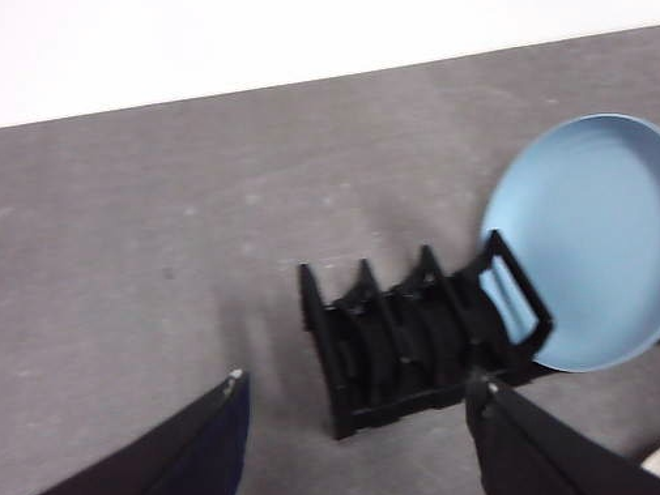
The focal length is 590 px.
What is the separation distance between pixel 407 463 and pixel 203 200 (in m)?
0.35

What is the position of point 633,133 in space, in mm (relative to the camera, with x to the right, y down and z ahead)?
(228, -85, 440)

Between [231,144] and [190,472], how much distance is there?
648 millimetres

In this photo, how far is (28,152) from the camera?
0.71 m

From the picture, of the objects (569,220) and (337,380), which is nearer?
(337,380)

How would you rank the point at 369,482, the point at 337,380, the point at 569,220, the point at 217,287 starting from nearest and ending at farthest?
1. the point at 337,380
2. the point at 369,482
3. the point at 569,220
4. the point at 217,287

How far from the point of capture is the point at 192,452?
9.6 centimetres

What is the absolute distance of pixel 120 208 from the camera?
25.43 inches

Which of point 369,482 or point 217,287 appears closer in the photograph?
point 369,482

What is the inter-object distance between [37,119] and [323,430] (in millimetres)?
536

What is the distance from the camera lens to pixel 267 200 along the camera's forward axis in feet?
2.13

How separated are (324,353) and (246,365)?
0.11 metres

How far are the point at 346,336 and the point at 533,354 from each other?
6.09 inches

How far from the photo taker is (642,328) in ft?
1.33

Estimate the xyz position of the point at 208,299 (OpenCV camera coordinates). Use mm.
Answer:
(-114, 49, 561)

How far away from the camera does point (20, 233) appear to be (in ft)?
2.05

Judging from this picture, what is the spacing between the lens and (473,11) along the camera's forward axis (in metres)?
0.80

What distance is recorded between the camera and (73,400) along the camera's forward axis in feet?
1.62

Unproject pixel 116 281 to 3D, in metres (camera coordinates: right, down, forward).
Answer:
(-0.203, 0.033, 0.579)

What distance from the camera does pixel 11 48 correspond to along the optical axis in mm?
679

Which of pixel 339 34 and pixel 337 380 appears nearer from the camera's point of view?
pixel 337 380

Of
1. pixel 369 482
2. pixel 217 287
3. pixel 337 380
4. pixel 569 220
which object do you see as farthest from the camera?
pixel 217 287

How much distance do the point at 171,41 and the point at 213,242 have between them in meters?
0.27
